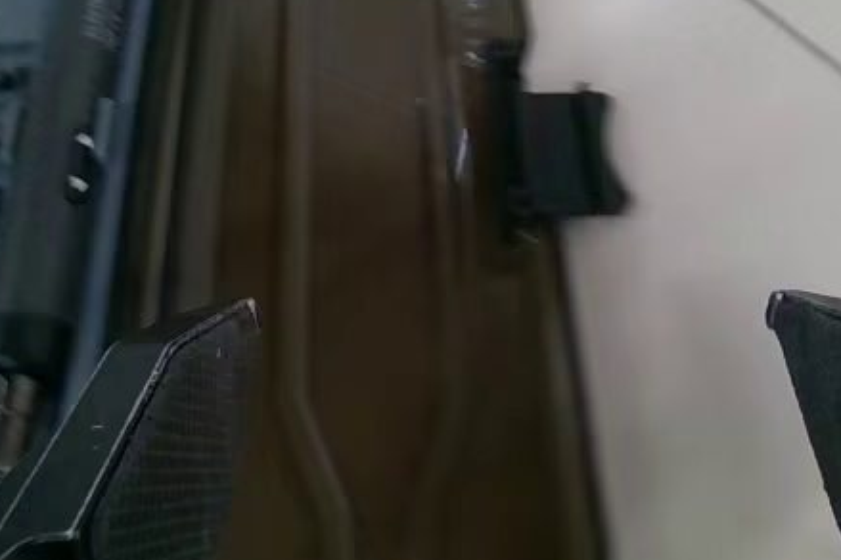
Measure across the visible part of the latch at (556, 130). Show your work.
Real size: about 2.6 cm
Endpoints: (494, 138), (603, 125)
Size in the image = sqrt((603 - 494)^2 + (138 - 125)^2) = 110 px
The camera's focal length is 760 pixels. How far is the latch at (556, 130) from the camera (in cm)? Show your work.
Depth = focal length * real size / size in the image = 760 * 2.6 / 110 = 18.0 cm
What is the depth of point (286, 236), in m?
0.16
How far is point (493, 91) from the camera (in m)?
0.18
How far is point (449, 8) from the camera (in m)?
0.19
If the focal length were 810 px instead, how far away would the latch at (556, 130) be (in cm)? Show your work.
Depth = focal length * real size / size in the image = 810 * 2.6 / 110 = 19.1 cm
